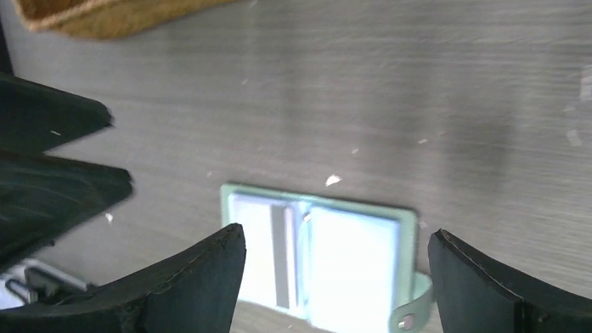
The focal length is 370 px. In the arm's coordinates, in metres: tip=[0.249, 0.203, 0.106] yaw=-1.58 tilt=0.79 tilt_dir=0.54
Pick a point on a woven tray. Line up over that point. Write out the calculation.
Woven tray: pixel (93, 14)
Going straight down, the gripper lands at: (410, 190)
Gap right in the picture: about -0.196 m
Gap up in the picture: about 0.110 m
Picture right, in the arm's axes = (cos(yaw), sin(yaw)) = (cos(-1.58), sin(-1.58)) = (-0.009, -1.000)
Picture up, in the arm's axes = (-sin(yaw), cos(yaw)) = (1.000, -0.009)
Move = gap right * picture right + gap up * picture up = -0.196 * (-0.009, -1.000) + 0.110 * (1.000, -0.009) = (0.112, 0.195) m
Target = tip + move = (0.249, 0.203) + (0.112, 0.195) = (0.361, 0.398) m
Length of the move = sqrt(0.112^2 + 0.195^2) = 0.225 m
Lined up before the move (within 0.02 m)? 0.225 >= 0.02, so no
